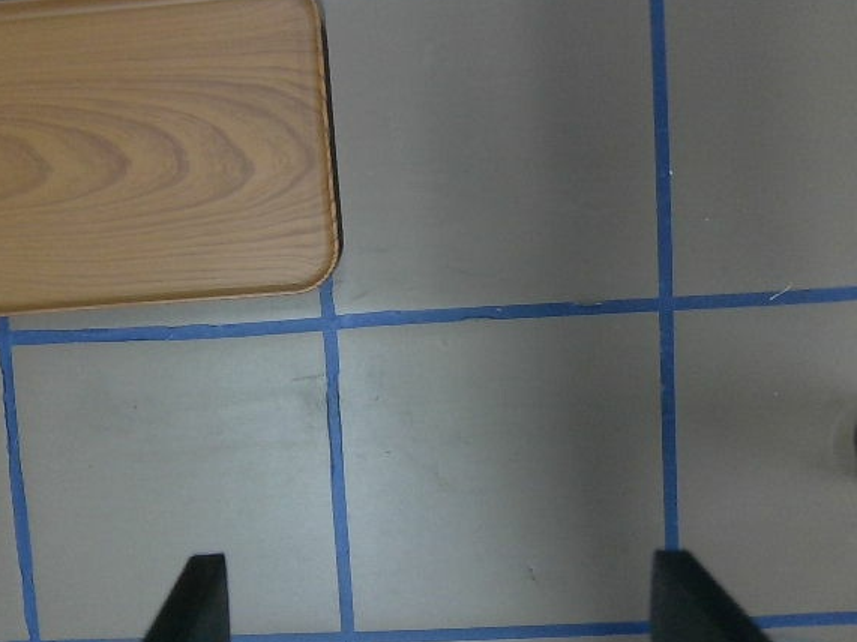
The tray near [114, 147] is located 0.436 meters from the end effector's fingertips.
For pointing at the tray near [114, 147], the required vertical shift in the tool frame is up.
